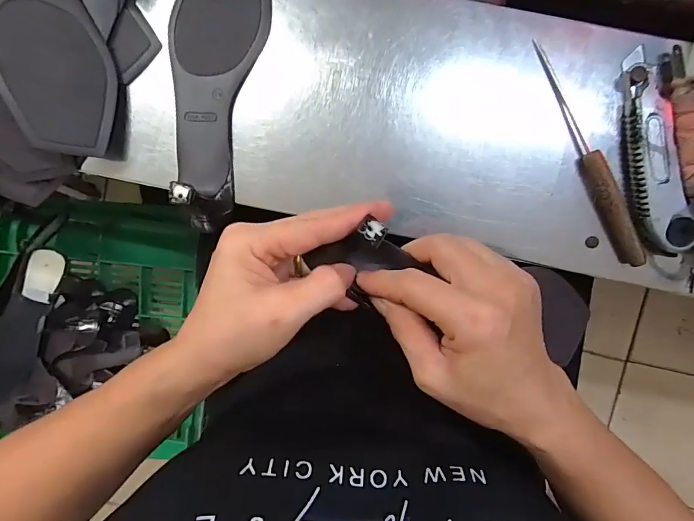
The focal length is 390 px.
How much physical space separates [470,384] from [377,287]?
2.99 inches

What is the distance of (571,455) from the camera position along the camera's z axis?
0.693 ft

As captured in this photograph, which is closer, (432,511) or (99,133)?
(432,511)

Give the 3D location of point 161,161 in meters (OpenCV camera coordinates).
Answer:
(-0.159, -0.086, 0.356)

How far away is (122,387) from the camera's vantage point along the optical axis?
238mm

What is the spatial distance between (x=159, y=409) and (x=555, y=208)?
327mm

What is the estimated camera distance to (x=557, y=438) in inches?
8.27

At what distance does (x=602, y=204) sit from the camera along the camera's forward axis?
0.312 meters

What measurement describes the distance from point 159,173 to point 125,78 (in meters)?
0.081

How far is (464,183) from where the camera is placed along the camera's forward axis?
332mm

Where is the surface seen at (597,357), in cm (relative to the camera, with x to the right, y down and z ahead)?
(75.2, 29.0, 112.9)

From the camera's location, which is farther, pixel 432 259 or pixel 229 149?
pixel 229 149

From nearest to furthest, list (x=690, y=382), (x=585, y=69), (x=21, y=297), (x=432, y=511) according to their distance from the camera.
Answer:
1. (x=432, y=511)
2. (x=585, y=69)
3. (x=21, y=297)
4. (x=690, y=382)

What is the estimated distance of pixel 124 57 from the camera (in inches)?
13.54

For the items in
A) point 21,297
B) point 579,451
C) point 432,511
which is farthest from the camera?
point 21,297

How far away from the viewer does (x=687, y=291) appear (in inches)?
12.68

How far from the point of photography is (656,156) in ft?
0.966

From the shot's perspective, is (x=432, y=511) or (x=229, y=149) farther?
(x=229, y=149)

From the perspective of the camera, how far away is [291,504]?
191mm

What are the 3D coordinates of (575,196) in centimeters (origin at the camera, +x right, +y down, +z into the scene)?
(19.2, -5.4, 31.8)

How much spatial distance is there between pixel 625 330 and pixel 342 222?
3.986 feet

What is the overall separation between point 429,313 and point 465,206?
160 millimetres

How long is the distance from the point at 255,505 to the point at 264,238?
0.132 m
